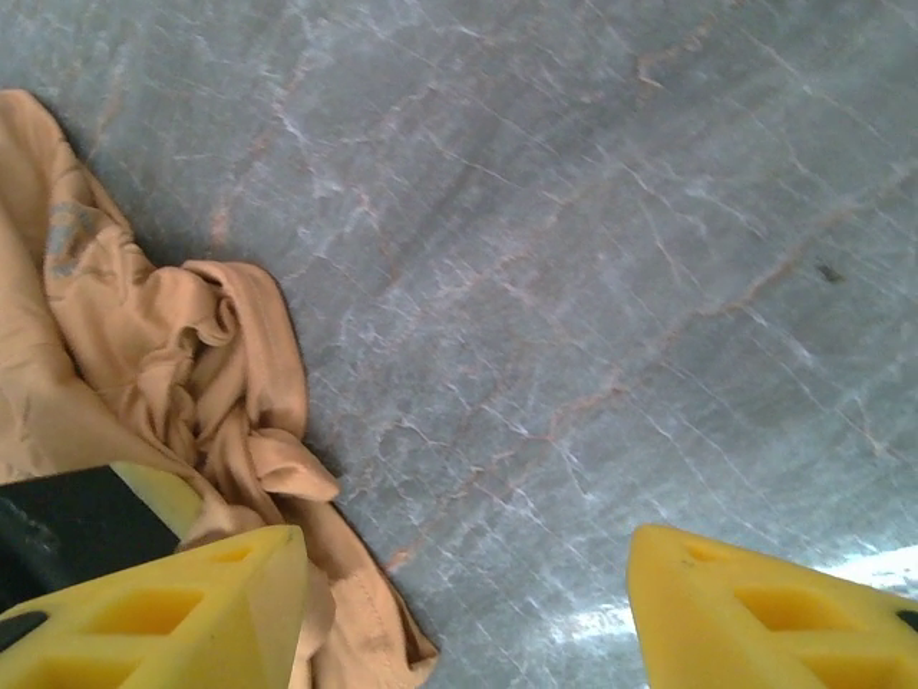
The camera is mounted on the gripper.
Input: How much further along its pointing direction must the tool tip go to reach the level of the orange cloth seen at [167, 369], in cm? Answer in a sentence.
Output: The orange cloth seen at [167, 369] lies ahead of the gripper tips, along the gripper axis, by 13.5 centimeters.
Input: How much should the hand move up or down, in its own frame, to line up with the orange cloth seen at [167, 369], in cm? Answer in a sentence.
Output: The gripper's vertical error to the orange cloth seen at [167, 369], expressed in its own frame, is 4.1 centimeters down.
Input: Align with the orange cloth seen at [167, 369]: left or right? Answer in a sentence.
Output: Relative to my fingers, the orange cloth seen at [167, 369] is on my left.
